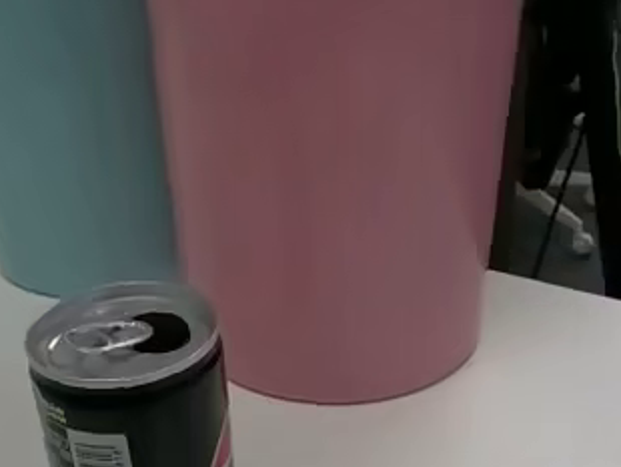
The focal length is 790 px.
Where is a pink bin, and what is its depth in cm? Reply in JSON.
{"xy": [335, 61], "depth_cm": 27.1}
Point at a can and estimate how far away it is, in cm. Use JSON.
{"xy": [133, 409], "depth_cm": 19.5}
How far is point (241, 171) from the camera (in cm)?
30.3
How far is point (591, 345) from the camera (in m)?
0.385
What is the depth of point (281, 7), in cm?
26.5
